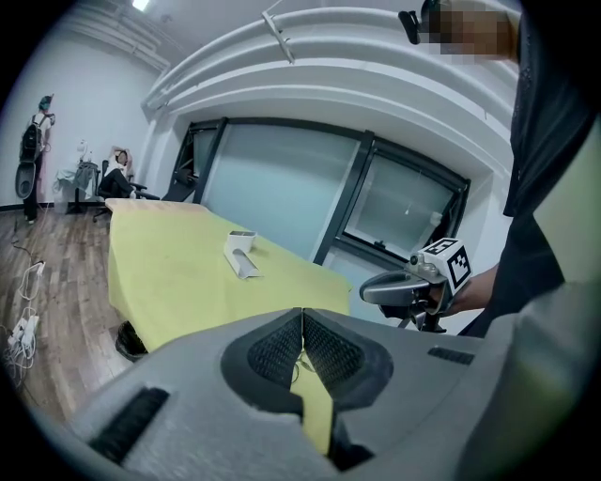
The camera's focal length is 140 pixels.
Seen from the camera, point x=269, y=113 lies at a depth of 1097 mm.
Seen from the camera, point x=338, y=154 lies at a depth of 1066 mm.
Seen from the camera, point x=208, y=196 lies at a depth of 1618 mm.
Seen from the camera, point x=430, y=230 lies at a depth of 984 mm.
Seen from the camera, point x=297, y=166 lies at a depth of 1197 mm.
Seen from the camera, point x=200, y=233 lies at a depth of 622 mm.
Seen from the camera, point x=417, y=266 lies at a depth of 208 mm.
